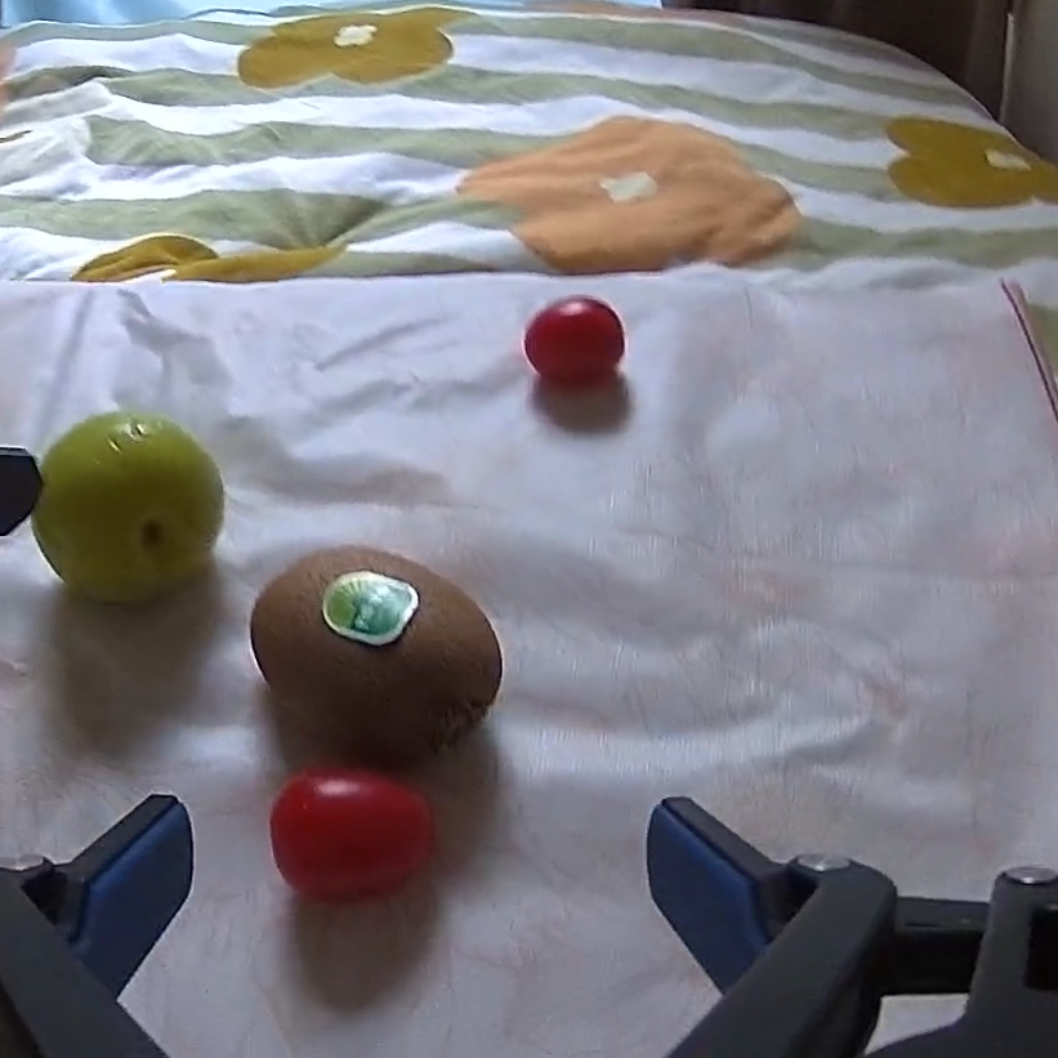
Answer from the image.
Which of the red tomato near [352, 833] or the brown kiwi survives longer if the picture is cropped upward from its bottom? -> the brown kiwi
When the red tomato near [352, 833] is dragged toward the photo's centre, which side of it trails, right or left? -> left
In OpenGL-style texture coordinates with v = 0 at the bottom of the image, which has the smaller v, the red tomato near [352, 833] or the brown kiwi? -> the red tomato
